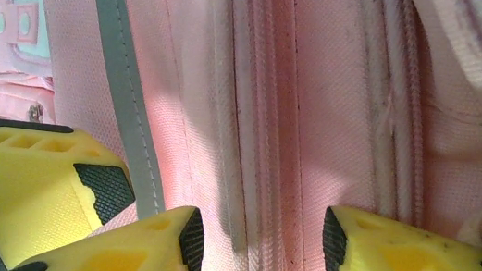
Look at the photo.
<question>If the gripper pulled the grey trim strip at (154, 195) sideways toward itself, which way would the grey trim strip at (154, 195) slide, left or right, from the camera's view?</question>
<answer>Right.</answer>
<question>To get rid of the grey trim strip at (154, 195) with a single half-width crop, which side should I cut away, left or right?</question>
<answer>Left.</answer>
